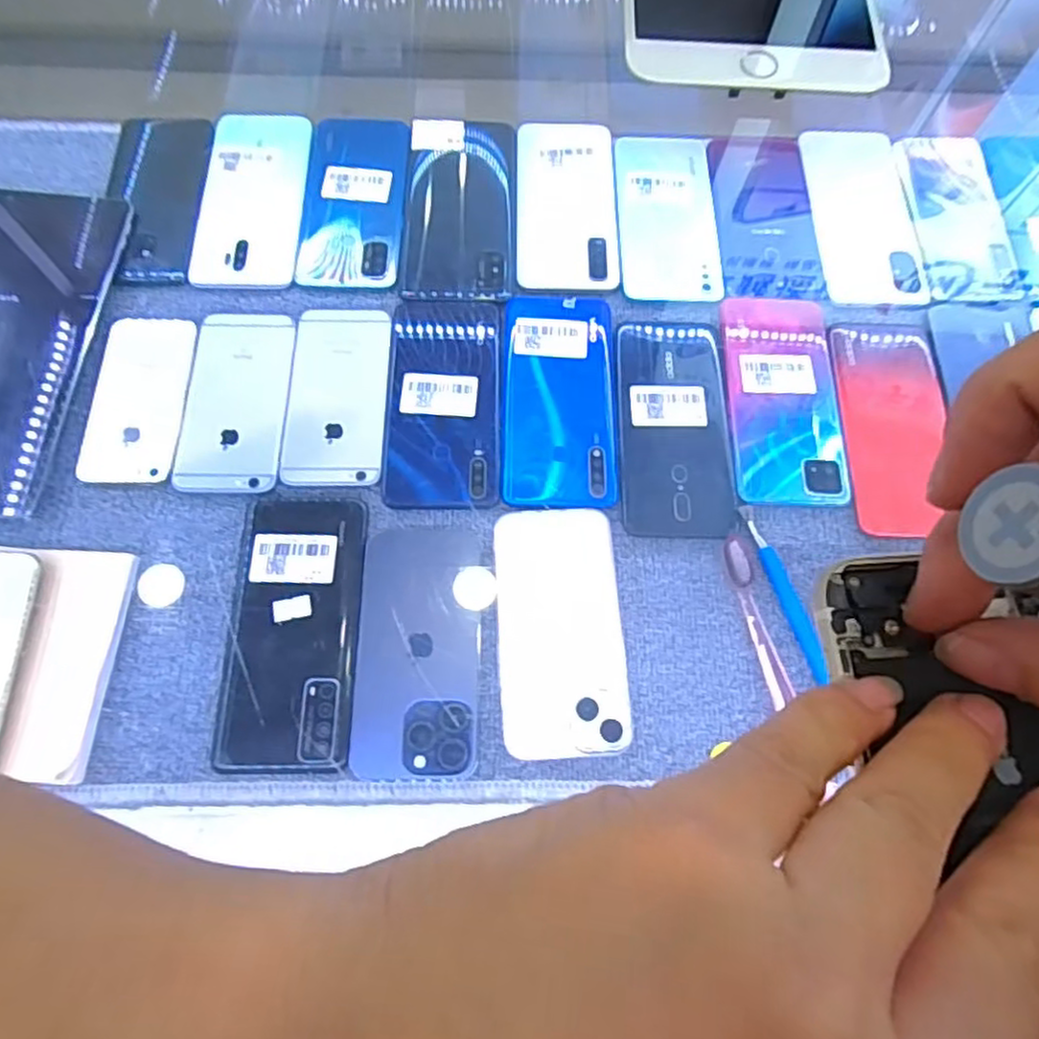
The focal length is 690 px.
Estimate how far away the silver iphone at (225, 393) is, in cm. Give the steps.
Edge pixels: (246, 315), (222, 493)
True size across the line of sight: about 12.3 cm
Size in the image = sqrt((246 - 222)^2 + (493 - 315)^2) = 180 px
Depth = focal length * true size / size in the image = 690 * 12.3 / 180 = 47.1 cm
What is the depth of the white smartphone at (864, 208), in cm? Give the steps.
Edge pixels: (840, 131), (877, 306)
True size across the line of sight: about 13.8 cm
Size in the image = sqrt((877 - 840)^2 + (306 - 131)^2) = 179 px
Depth = focal length * true size / size in the image = 690 * 13.8 / 179 = 53.2 cm
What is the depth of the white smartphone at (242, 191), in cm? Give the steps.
Edge pixels: (263, 114), (239, 288)
True size across the line of sight: about 13.3 cm
Size in the image = sqrt((263 - 239)^2 + (288 - 114)^2) = 176 px
Depth = focal length * true size / size in the image = 690 * 13.3 / 176 = 52.1 cm
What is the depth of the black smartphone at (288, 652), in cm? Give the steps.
Edge pixels: (302, 498), (278, 770)
True size across the line of sight: about 16.3 cm
Size in the image = sqrt((302 - 278)^2 + (770 - 498)^2) = 273 px
Depth = focal length * true size / size in the image = 690 * 16.3 / 273 = 41.2 cm
